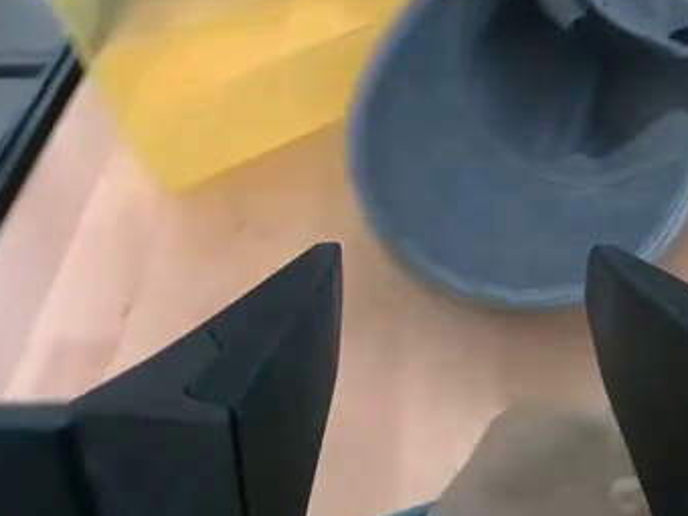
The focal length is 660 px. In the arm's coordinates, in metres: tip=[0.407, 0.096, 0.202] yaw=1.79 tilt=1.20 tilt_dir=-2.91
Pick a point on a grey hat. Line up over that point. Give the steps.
Grey hat: pixel (561, 116)
Going straight down, the gripper lands at: (464, 500)
Error right in the image ≈ 0.072 m
Error up in the image ≈ 0.240 m
Image right, in the arm's axes = (cos(yaw), sin(yaw)) = (cos(1.79), sin(1.79)) = (-0.217, 0.976)
Image up, in the arm's axes = (-sin(yaw), cos(yaw)) = (-0.976, -0.217)
Move = error right × image right + error up × image up = 0.072 × (-0.217, 0.976) + 0.240 × (-0.976, -0.217) = (-0.250, 0.018) m
New position = tip + move = (0.407, 0.096) + (-0.250, 0.018) = (0.157, 0.114) m
Length of the move = √((-0.250)² + 0.018²) = 0.251 m
Lined up before moving (within 0.02 m)? 0.251 ≥ 0.02, so no
